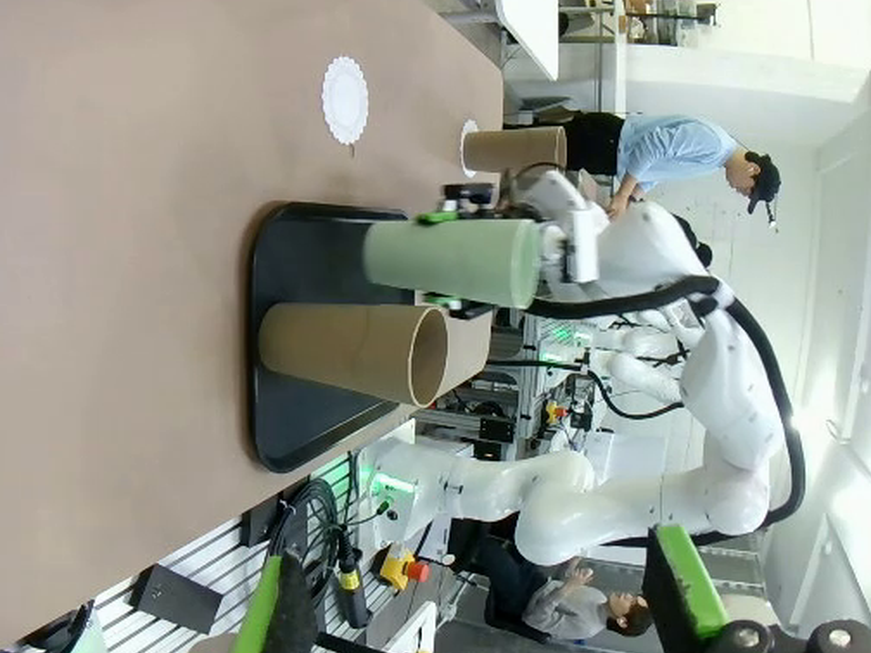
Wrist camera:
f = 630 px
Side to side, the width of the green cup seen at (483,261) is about 7.1 cm.
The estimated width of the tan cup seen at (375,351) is 7.0 cm.
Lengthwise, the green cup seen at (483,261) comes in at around 17.8 cm.
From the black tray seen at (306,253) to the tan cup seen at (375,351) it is 17.0 cm.
